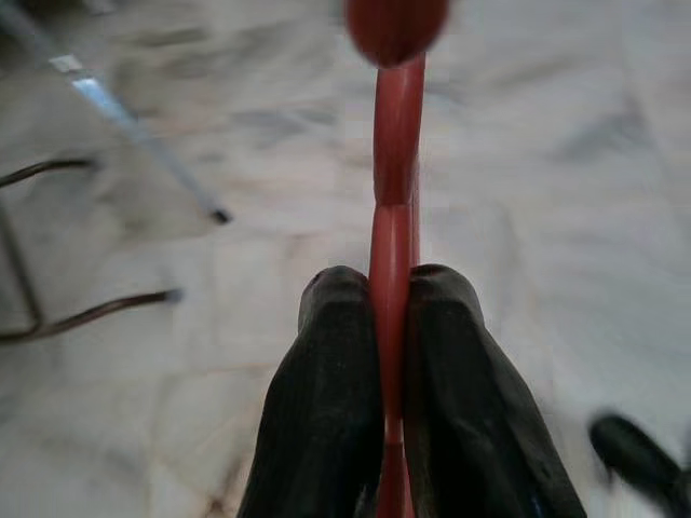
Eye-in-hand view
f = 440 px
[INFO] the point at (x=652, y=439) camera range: 0.623m
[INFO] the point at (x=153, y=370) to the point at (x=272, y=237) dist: 0.345m
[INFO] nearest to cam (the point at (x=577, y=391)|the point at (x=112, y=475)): The point at (x=577, y=391)
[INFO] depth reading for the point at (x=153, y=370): 0.843m
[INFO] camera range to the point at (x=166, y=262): 0.928m
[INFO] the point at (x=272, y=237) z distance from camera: 0.901m
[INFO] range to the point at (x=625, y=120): 0.873m
